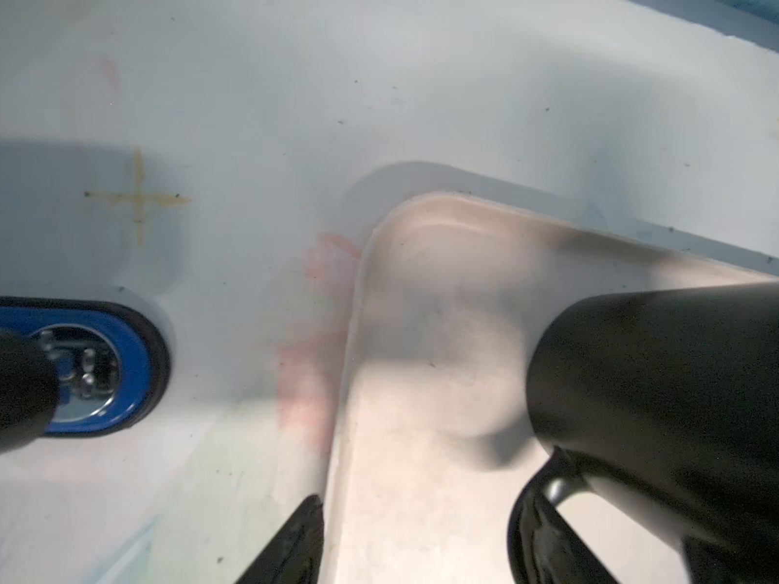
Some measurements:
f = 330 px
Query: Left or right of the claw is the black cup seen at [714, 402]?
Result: right
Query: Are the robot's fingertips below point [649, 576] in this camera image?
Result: no
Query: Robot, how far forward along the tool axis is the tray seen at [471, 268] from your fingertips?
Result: 7.0 centimetres
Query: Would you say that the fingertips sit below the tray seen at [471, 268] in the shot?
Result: yes
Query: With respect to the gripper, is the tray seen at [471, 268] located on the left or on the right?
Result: right
